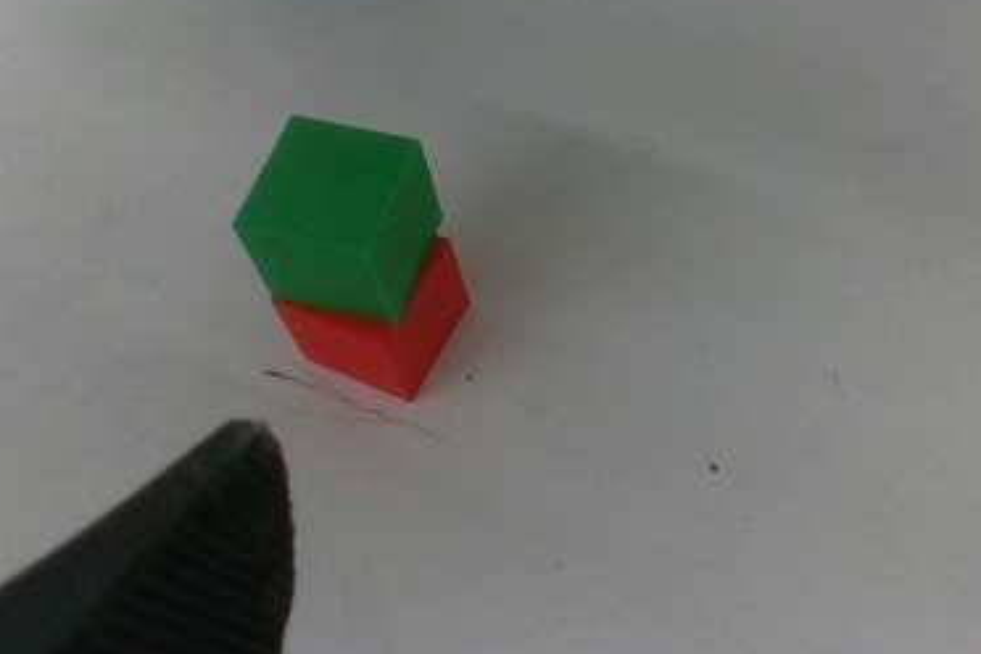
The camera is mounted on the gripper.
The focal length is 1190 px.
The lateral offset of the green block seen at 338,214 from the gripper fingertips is 9.1 centimetres to the left.
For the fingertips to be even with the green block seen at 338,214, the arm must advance 27.7 centimetres.
